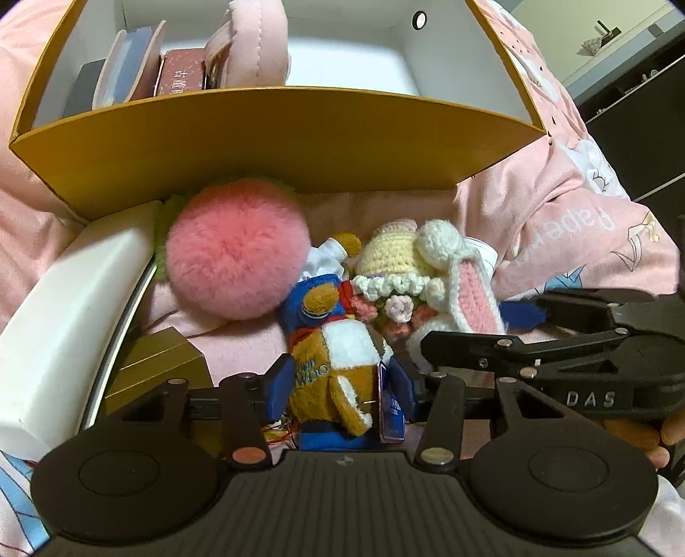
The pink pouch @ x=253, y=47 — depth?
9.8 centimetres
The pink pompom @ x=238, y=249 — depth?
14.0 centimetres
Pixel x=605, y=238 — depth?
17.7 centimetres
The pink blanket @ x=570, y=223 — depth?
18.6 centimetres
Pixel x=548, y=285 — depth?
19.1 centimetres
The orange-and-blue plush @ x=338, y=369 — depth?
13.3 centimetres
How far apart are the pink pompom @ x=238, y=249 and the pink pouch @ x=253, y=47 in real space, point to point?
9.0 centimetres
